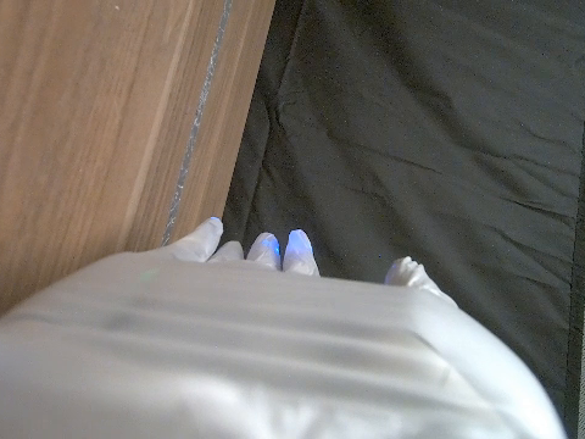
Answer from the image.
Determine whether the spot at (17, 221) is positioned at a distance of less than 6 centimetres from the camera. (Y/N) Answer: N
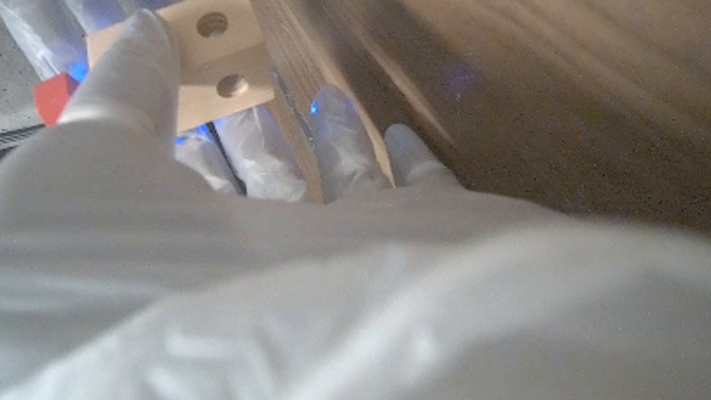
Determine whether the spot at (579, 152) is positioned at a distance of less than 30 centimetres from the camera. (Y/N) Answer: Y
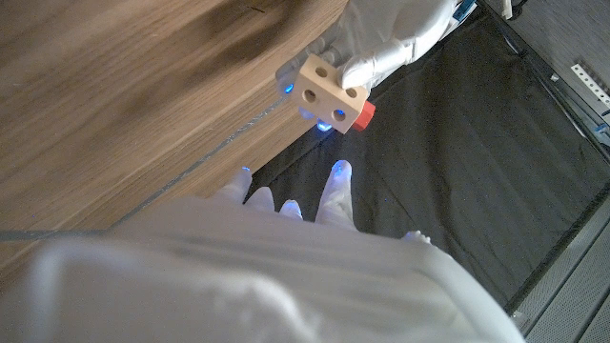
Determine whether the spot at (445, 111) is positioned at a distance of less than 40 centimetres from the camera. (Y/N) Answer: N
